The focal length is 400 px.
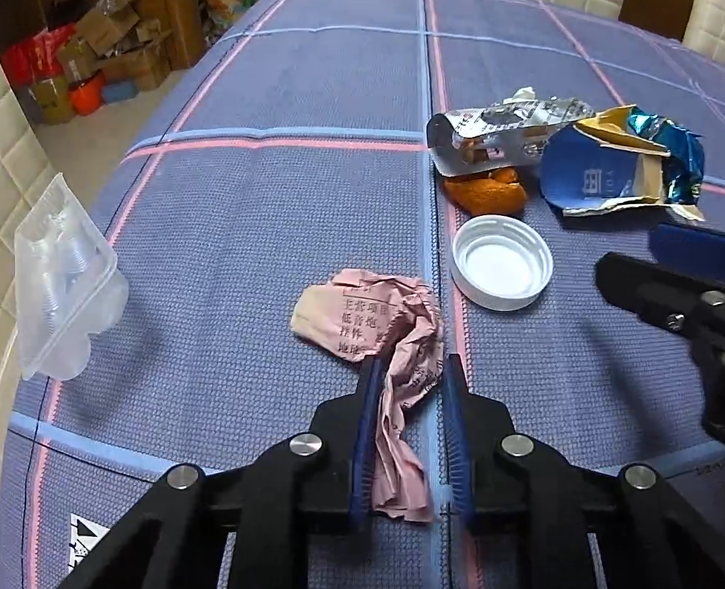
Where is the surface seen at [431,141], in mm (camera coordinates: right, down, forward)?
(31, -71, 175)

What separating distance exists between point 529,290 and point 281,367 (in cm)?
9.7

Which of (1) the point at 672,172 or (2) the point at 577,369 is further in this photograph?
(1) the point at 672,172

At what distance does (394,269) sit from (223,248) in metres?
0.073

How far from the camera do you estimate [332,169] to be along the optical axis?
0.623ft

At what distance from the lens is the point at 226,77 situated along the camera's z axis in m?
0.250

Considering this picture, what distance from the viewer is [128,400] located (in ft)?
0.422

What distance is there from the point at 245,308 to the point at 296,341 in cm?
2.5

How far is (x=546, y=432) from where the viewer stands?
0.121m

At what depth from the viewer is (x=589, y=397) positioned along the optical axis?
126mm

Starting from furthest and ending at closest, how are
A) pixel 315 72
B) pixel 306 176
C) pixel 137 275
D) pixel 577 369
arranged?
pixel 315 72
pixel 306 176
pixel 137 275
pixel 577 369

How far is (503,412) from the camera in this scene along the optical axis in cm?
9.0

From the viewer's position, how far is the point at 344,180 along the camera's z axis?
0.186 m

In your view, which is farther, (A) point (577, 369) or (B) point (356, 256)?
(B) point (356, 256)

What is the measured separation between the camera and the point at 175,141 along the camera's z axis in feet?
0.685

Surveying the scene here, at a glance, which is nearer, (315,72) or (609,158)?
(609,158)

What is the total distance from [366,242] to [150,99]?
83.77 inches

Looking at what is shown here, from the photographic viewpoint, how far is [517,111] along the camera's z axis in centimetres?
14.8

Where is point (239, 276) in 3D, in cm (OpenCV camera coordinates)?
(-5.0, -0.7, 15.7)

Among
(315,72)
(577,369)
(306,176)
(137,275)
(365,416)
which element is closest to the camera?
(365,416)

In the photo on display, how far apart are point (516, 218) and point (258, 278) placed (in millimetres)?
116

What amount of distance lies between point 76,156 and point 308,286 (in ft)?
6.624

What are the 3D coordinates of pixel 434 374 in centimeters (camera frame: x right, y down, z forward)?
(2.3, 2.5, 12.5)
